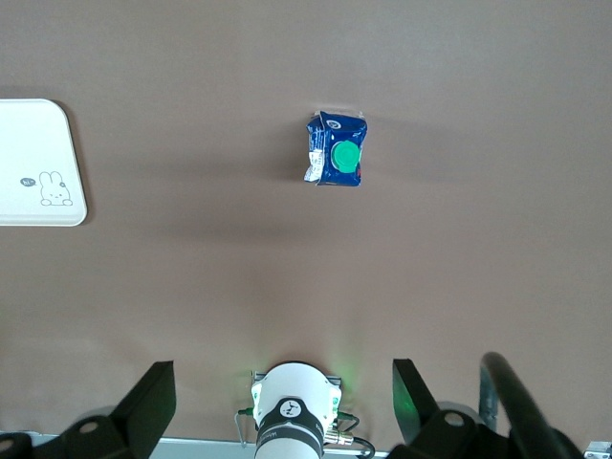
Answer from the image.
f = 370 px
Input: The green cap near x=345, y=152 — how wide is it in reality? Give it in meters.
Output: 0.032m, roughly.
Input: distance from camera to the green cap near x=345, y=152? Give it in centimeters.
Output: The camera is 40.7cm from the green cap near x=345, y=152.
